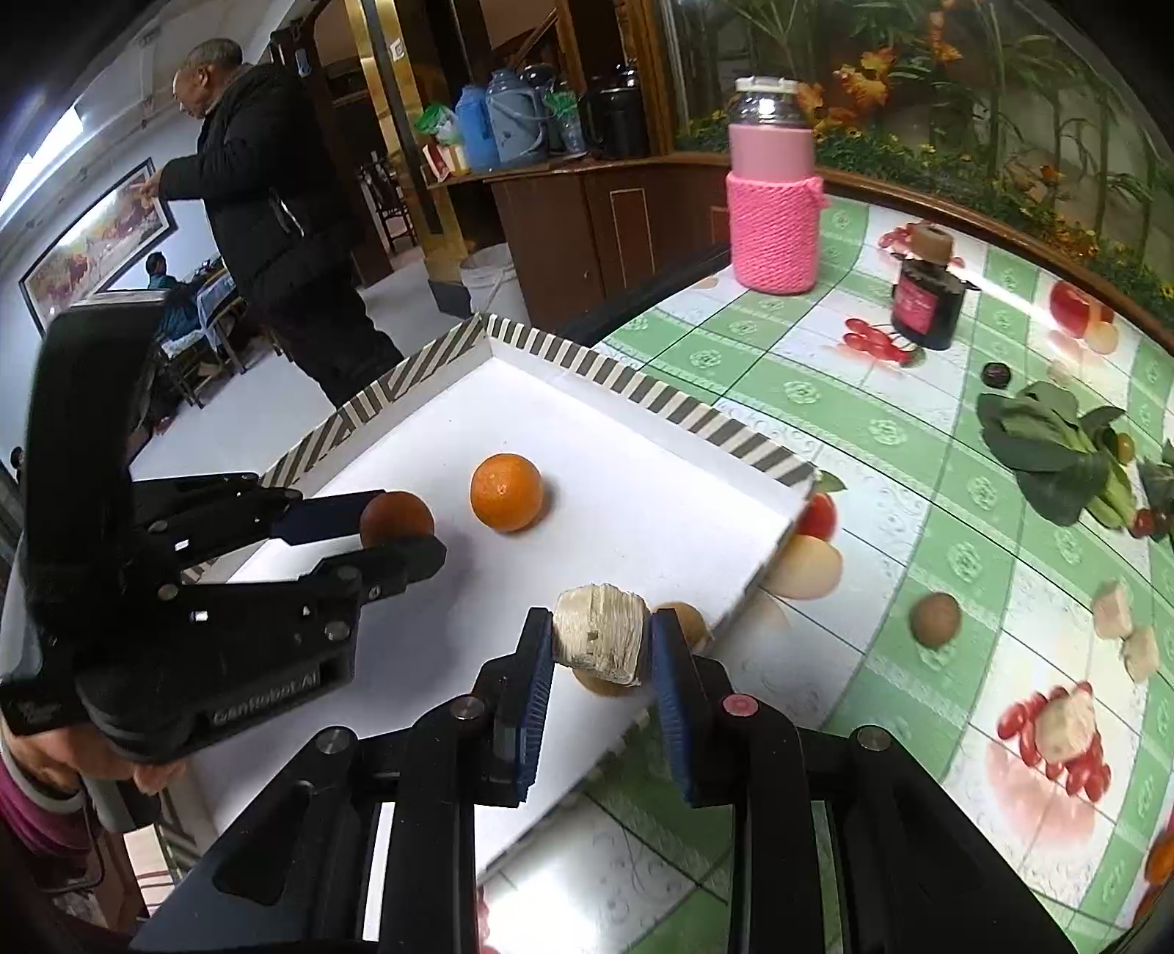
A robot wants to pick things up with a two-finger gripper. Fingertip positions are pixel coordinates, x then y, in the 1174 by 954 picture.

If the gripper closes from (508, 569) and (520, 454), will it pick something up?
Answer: Yes

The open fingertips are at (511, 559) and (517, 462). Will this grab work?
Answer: Yes

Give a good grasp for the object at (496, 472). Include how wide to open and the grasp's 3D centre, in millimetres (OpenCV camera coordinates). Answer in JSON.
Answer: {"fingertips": [[516, 449], [525, 574]], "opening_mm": 72, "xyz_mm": [-36, 0, 204]}

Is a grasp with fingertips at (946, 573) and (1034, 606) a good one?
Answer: No

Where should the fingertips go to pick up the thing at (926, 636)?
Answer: [[900, 588], [958, 666]]

